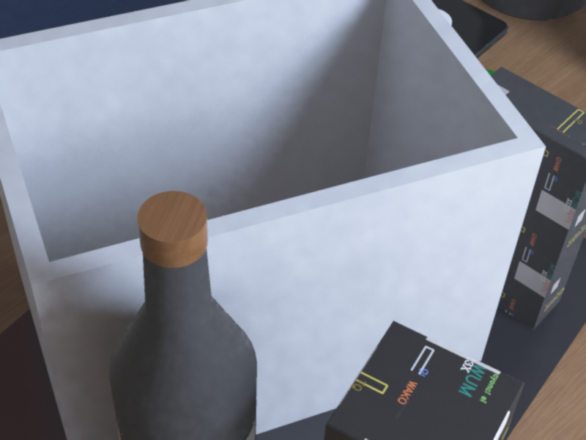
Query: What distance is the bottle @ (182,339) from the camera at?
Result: The depth is 19.2 inches.
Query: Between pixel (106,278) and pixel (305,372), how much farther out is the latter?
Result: Just about 5.7 inches.
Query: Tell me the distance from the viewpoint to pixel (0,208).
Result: It's roughly 33.5 inches from the lens.
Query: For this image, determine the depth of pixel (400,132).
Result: About 30.3 inches.
